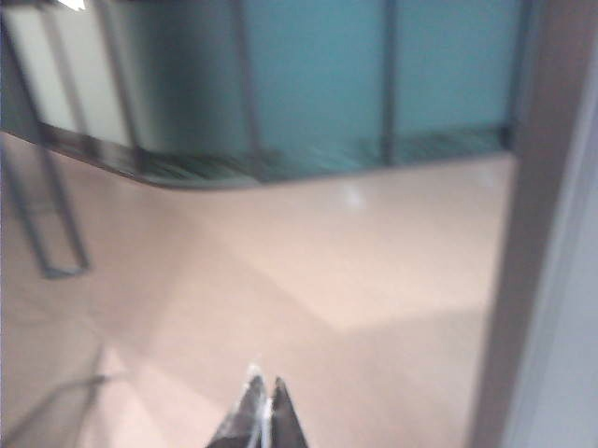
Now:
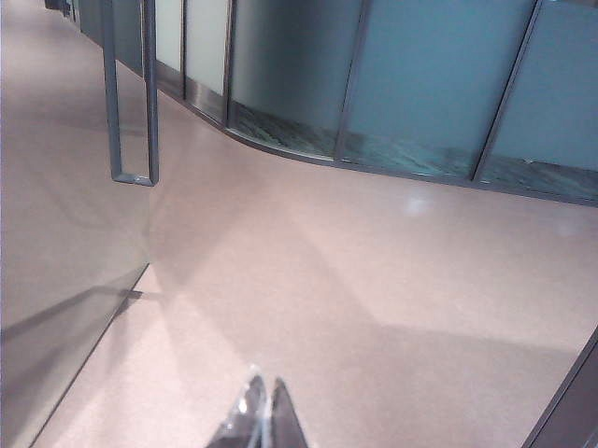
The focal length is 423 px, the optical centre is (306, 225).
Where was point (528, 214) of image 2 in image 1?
[443, 181]
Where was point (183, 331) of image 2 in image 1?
[158, 401]
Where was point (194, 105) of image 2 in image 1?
[103, 161]
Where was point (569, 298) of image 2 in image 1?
[494, 250]
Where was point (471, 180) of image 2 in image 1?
[387, 163]
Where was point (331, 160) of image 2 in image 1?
[254, 181]
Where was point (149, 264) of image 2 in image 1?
[105, 344]
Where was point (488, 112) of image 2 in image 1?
[383, 99]
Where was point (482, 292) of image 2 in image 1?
[420, 269]
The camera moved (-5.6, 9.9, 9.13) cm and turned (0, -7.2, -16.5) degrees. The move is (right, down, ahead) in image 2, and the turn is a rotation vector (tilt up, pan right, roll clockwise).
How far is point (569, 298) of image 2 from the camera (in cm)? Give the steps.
Same point in image 1: (494, 250)
Lens distortion: small
Corrected for the turn = (494, 250) rotated by (0, 7.2, 16.5) degrees = (545, 315)
Disparity in x = 545 − 569 = -24 px
Pixels from centre = 545 − 306 = 239 px
Depth = (focal length × move right − pixels from centre × move ahead) ÷ disparity = (423 × (-5.6) − 239 × 9.13) ÷ (-24) = (-2368.8 − 2182.07) ÷ (-24) = -4550.87 ÷ (-24) = 189.6 cm
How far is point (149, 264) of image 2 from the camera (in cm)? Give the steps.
Same point in image 1: (105, 344)
Lens distortion: small
Corrected for the turn = (105, 344) rotated by (0, 7.2, 16.5) degrees = (143, 286)
Disparity in y = 286 − 264 = 22 px
Pixels from centre = 286 − 225 = 61 px
Depth = (focal length × move down − pixels from centre × move ahead) ÷ disparity = (423 × 9.9 − 61 × 9.13) ÷ 22 = (4187.7 − 556.93) ÷ 22 = 3630.77 ÷ 22 = 165.0 cm
